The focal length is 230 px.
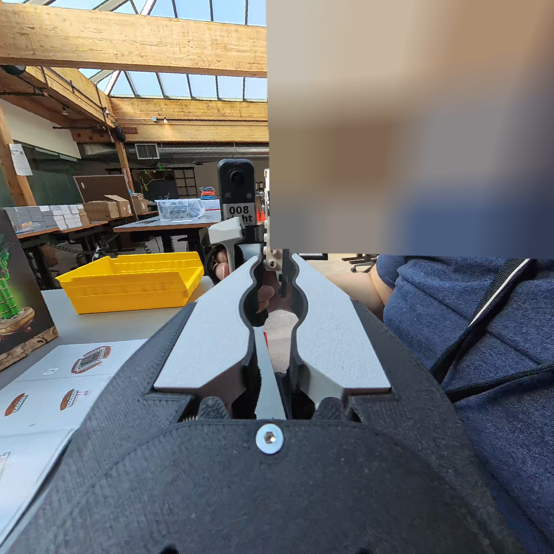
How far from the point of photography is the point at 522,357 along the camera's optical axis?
15.6 centimetres

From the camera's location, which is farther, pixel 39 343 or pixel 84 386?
pixel 39 343

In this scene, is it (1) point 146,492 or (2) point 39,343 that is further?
(2) point 39,343

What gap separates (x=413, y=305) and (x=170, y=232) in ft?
6.112

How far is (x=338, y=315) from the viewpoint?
0.287ft

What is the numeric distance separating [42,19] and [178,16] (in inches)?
96.13

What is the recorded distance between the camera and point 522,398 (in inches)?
5.82

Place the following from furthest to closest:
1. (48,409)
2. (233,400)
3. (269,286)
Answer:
(48,409) > (269,286) > (233,400)

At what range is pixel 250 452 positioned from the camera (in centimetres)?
4.8

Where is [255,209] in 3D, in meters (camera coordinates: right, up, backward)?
(-0.027, 0.085, -0.295)

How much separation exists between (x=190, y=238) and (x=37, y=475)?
1.785 m

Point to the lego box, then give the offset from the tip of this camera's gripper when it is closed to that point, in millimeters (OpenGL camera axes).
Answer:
(18, 299), offset (-472, -56, -272)

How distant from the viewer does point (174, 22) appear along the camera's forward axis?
332.0 cm

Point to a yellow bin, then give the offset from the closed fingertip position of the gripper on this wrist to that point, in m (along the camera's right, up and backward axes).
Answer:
(132,282), offset (-0.353, -0.027, -0.414)

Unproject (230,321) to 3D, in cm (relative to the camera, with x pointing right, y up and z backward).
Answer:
(-1.7, -1.6, -8.6)

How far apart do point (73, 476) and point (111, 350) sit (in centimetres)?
48.9

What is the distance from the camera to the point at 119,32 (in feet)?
10.611

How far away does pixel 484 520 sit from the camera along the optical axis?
0.042 m

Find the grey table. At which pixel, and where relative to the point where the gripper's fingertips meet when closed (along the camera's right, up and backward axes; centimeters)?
(90, 326), offset (-42.4, -12.8, -37.6)

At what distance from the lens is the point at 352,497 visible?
1.66 inches
